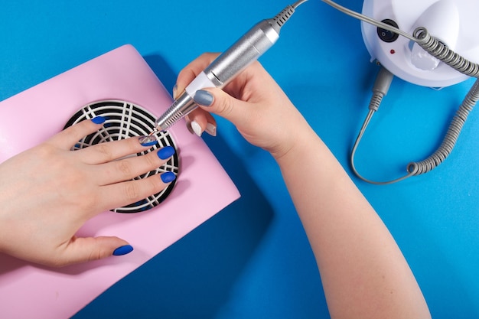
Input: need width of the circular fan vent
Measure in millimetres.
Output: 99mm
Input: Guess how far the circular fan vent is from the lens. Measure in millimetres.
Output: 493mm
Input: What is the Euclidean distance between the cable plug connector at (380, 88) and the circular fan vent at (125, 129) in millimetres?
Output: 243mm
